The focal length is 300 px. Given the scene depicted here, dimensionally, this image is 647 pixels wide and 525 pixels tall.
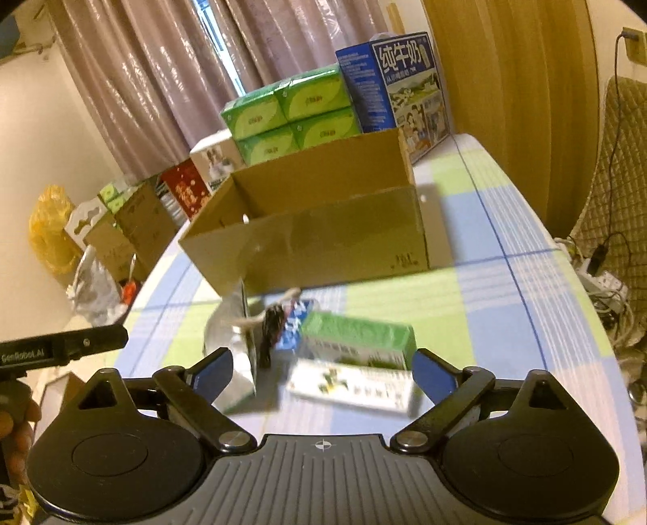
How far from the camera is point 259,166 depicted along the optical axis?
52.8 cm

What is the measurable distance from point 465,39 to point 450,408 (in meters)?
0.770

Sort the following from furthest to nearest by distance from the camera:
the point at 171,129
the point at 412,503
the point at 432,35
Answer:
the point at 171,129
the point at 432,35
the point at 412,503

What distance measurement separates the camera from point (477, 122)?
0.616m

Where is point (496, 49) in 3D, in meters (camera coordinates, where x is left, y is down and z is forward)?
(-0.410, -0.543, 0.470)

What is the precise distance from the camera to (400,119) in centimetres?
52.4

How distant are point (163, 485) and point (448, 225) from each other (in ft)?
1.524

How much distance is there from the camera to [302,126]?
563mm

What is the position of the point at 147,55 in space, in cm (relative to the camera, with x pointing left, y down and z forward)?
(96.6, -123.9, 111.6)

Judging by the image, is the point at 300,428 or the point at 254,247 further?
the point at 254,247

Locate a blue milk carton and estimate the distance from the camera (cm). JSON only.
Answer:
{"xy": [400, 81], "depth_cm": 48.9}

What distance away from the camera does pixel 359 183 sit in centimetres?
52.8

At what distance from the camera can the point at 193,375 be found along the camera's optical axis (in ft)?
0.295

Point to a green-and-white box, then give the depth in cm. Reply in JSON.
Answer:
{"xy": [358, 349], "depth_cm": 28.4}

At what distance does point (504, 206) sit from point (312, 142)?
0.397m

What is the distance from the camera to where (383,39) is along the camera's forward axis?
1.394ft

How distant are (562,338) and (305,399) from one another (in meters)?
0.290

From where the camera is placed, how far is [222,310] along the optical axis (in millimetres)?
388

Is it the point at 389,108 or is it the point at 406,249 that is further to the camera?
the point at 389,108
